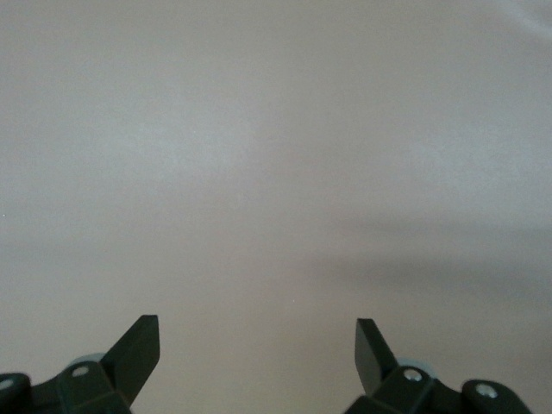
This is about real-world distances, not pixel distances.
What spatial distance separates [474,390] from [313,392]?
1.951 feet

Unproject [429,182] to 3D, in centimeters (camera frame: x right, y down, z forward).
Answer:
(26.5, -5.0, 58.2)

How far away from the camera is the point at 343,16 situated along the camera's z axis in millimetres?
563

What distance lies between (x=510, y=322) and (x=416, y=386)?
64.3 cm

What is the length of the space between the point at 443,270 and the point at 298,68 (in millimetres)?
437

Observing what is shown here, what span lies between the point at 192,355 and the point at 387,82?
603mm

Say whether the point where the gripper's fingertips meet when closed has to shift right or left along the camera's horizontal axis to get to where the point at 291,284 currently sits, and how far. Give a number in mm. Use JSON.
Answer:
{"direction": "right", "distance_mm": 33}

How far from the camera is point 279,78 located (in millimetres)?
574

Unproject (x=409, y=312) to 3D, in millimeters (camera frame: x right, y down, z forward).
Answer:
(236, 184, 601)

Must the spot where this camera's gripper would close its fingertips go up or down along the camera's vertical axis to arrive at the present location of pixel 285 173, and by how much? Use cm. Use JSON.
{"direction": "up", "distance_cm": 12.7}

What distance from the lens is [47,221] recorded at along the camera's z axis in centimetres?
60.5

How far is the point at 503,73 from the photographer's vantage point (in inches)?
22.21

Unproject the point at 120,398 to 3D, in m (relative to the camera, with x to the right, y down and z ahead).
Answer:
(-0.041, 0.049, 0.086)

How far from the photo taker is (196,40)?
0.573 metres

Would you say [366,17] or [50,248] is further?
[50,248]

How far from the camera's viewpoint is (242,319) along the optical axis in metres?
0.611

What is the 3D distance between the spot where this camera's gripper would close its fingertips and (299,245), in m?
0.435

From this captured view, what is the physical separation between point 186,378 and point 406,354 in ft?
1.346

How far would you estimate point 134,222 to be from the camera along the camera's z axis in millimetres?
601

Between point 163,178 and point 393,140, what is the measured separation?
1.344ft

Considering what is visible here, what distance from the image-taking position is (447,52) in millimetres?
564

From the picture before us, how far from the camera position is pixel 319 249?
59.7cm

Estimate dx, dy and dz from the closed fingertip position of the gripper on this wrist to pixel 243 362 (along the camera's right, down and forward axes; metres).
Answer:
(-0.055, 0.220, 0.453)
